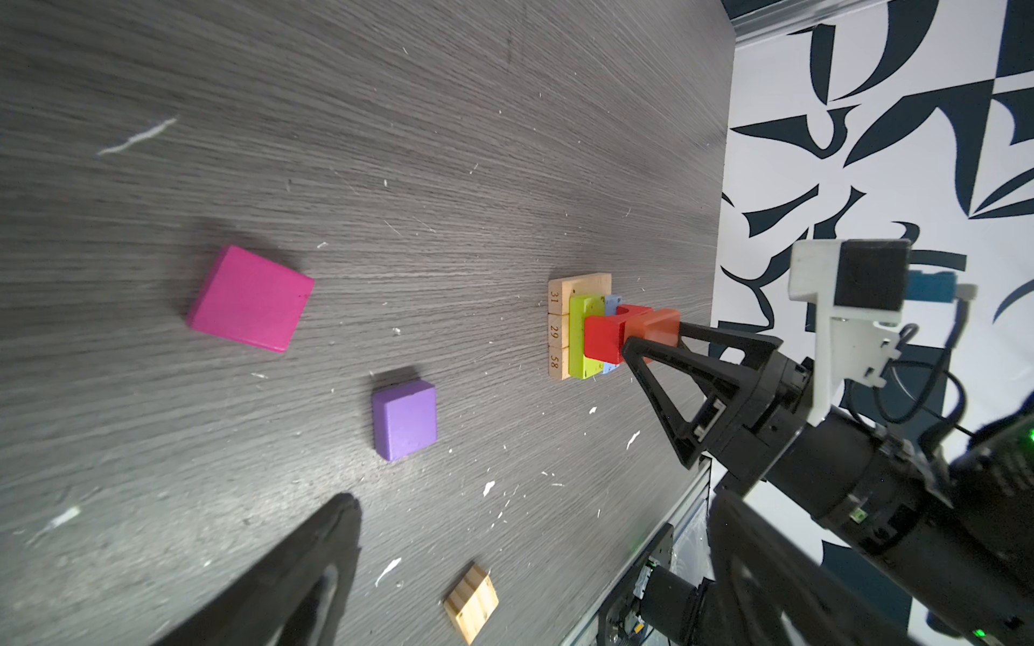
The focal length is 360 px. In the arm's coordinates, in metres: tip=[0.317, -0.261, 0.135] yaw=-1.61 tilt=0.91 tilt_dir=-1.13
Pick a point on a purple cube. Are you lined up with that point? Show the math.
Purple cube: at (404, 405)
Spot straight below the gripper: (338, 406)
Error right in the image ≈ 0.025 m
Error up in the image ≈ -0.002 m
Image right, in the arm's axes = (cos(yaw), sin(yaw)) = (cos(-1.61), sin(-1.61)) = (-0.039, -0.999)
Image up, in the arm's axes = (-sin(yaw), cos(yaw)) = (0.999, -0.039)
Move = error right × image right + error up × image up = 0.025 × (-0.039, -0.999) + (-0.002) × (0.999, -0.039) = (-0.003, -0.025) m
Goal = tip + move = (0.317, -0.261) + (-0.003, -0.025) = (0.314, -0.286) m
Distance to move = √((-0.003)² + (-0.025)²) = 0.025 m
Lined up (within 0.02 m)? 0.025 ≥ 0.02, so no
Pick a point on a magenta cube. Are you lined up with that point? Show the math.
Magenta cube: at (253, 297)
Spot straight below the gripper: (338, 406)
Error right in the image ≈ -0.034 m
Error up in the image ≈ 0.051 m
Image right, in the arm's axes = (cos(yaw), sin(yaw)) = (cos(-1.61), sin(-1.61)) = (-0.039, -0.999)
Image up, in the arm's axes = (-sin(yaw), cos(yaw)) = (0.999, -0.039)
Move = error right × image right + error up × image up = -0.034 × (-0.039, -0.999) + 0.051 × (0.999, -0.039) = (0.052, 0.032) m
Goal = tip + move = (0.317, -0.261) + (0.052, 0.032) = (0.369, -0.229) m
Distance to move = √(0.052² + 0.032²) = 0.061 m
Lined up (within 0.02 m)? 0.061 ≥ 0.02, so no
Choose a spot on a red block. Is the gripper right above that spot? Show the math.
Red block: at (605, 328)
Spot straight below the gripper: (338, 406)
Error right in the image ≈ 0.164 m
Error up in the image ≈ 0.022 m
Image right, in the arm's axes = (cos(yaw), sin(yaw)) = (cos(-1.61), sin(-1.61)) = (-0.039, -0.999)
Image up, in the arm's axes = (-sin(yaw), cos(yaw)) = (0.999, -0.039)
Move = error right × image right + error up × image up = 0.164 × (-0.039, -0.999) + 0.022 × (0.999, -0.039) = (0.016, -0.165) m
Goal = tip + move = (0.317, -0.261) + (0.016, -0.165) = (0.333, -0.426) m
Distance to move = √(0.016² + (-0.165)²) = 0.166 m
Lined up (within 0.02 m)? 0.166 ≥ 0.02, so no
